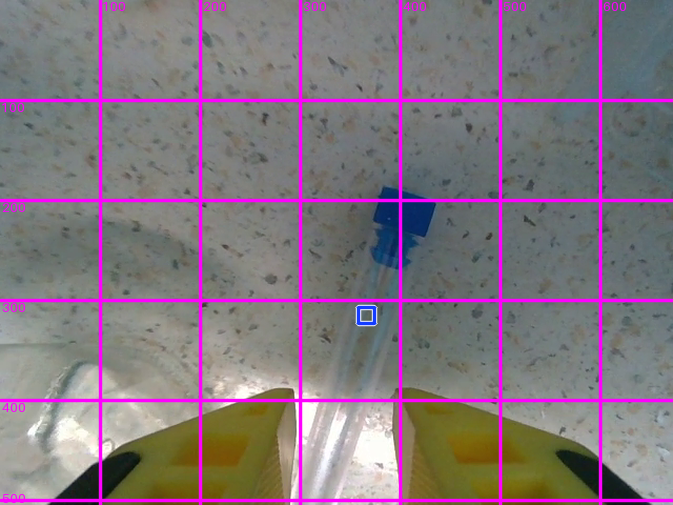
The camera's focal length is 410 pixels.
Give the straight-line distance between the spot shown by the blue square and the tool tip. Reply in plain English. About 36 mm.
